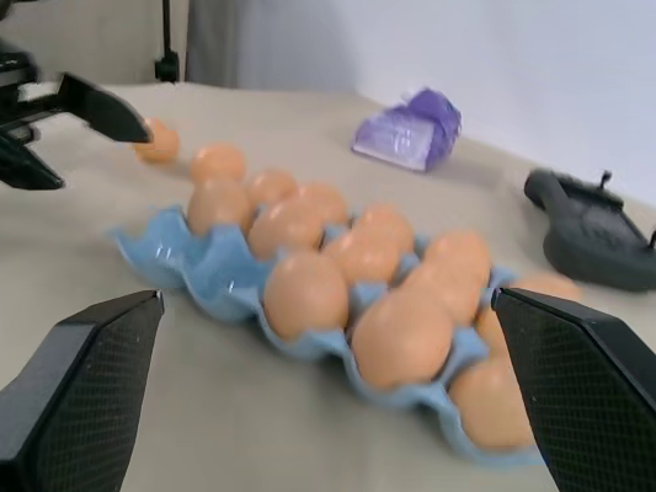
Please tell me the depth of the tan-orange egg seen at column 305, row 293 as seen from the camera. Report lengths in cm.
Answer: I'd say 22.0 centimetres.
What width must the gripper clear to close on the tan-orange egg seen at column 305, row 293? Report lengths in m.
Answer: Probably around 0.039 metres.
